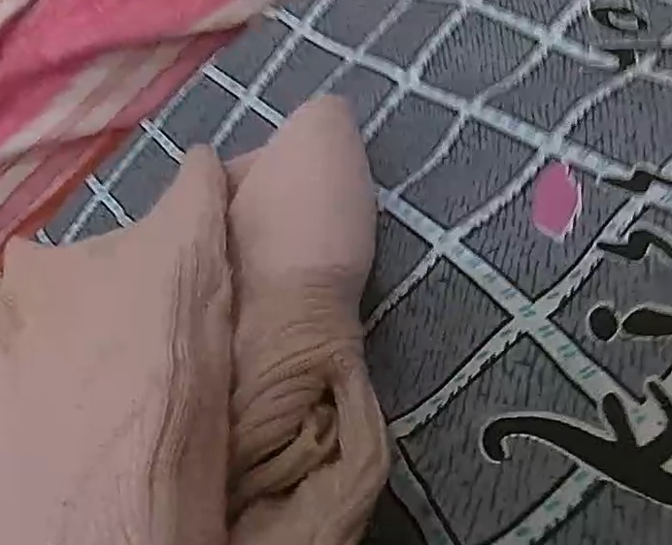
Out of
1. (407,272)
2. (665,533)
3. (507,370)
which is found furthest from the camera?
(407,272)

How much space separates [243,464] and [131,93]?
0.273 metres

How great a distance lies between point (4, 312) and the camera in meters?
0.279

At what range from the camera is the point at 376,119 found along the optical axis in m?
0.218

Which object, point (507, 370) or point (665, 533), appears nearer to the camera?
point (665, 533)

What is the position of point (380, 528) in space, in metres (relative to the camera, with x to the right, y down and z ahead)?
(0.010, 0.051, 0.114)

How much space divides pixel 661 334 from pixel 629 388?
1.3 cm

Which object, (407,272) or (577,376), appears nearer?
(577,376)

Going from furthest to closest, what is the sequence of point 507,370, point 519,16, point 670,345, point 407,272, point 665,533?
point 519,16 > point 407,272 > point 507,370 > point 670,345 > point 665,533

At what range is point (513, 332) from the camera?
0.417 ft

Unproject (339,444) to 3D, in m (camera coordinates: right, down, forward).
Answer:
(0.001, 0.031, 0.106)

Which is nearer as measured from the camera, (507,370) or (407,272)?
(507,370)

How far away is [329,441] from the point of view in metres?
0.107

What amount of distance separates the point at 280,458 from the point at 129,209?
208 millimetres

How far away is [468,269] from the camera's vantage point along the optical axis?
149mm

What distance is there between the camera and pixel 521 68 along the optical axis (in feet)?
0.619

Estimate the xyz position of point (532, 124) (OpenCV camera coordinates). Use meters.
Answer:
(0.059, -0.045, 0.169)

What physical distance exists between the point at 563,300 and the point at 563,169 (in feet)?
0.145

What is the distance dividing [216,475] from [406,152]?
0.453 feet

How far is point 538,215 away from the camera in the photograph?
0.479 feet

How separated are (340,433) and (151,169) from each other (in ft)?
0.700

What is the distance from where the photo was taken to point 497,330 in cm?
13.0

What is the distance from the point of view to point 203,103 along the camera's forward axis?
0.281 m
